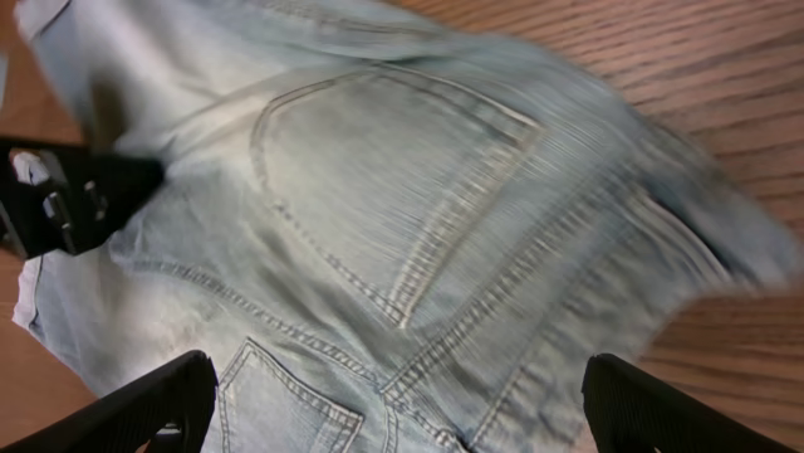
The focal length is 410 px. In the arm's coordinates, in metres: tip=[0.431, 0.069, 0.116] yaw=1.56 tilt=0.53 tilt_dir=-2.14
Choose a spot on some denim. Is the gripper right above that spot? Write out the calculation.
Denim: pixel (429, 227)
Going straight down, the gripper lands at: (509, 260)
Offset right in the image ≈ -0.044 m
Offset up in the image ≈ 0.014 m
Image right, in the arm's axes = (cos(yaw), sin(yaw)) = (cos(1.56), sin(1.56)) = (0.011, 1.000)
Image up, in the arm's axes = (-sin(yaw), cos(yaw)) = (-1.000, 0.011)
Move = offset right * image right + offset up * image up = -0.044 * (0.011, 1.000) + 0.014 * (-1.000, 0.011) = (-0.014, -0.044) m
Goal = tip + move = (0.431, 0.069) + (-0.014, -0.044) = (0.417, 0.025) m
Distance to move = sqrt((-0.014)^2 + (-0.044)^2) = 0.046 m
Lined up (within 0.02 m)? 0.046 >= 0.02, so no
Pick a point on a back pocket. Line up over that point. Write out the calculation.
Back pocket: pixel (280, 417)
Going straight down, the gripper lands at: (509, 260)
Offset right in the image ≈ -0.160 m
Offset up in the image ≈ -0.138 m
Image right, in the arm's axes = (cos(yaw), sin(yaw)) = (cos(1.56), sin(1.56)) = (0.011, 1.000)
Image up, in the arm's axes = (-sin(yaw), cos(yaw)) = (-1.000, 0.011)
Move = offset right * image right + offset up * image up = -0.160 * (0.011, 1.000) + (-0.138) * (-1.000, 0.011) = (0.136, -0.162) m
Goal = tip + move = (0.431, 0.069) + (0.136, -0.162) = (0.567, -0.093) m
Distance to move = sqrt(0.136^2 + (-0.162)^2) = 0.212 m
Lined up already (within 0.02 m)? 0.212 >= 0.02, so no
